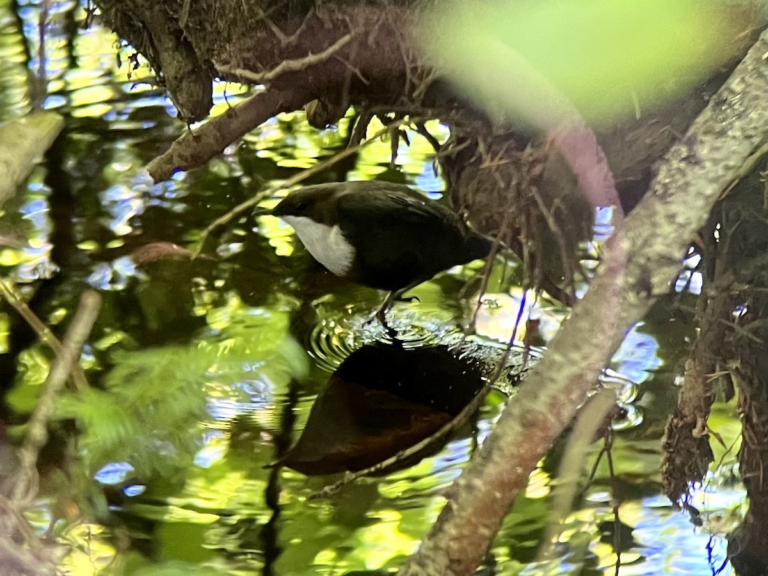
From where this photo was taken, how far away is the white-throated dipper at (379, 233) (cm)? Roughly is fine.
94

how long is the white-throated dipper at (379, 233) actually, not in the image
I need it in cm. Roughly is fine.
17

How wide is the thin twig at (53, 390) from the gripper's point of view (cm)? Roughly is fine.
1

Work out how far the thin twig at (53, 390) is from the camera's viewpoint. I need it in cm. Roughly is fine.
83

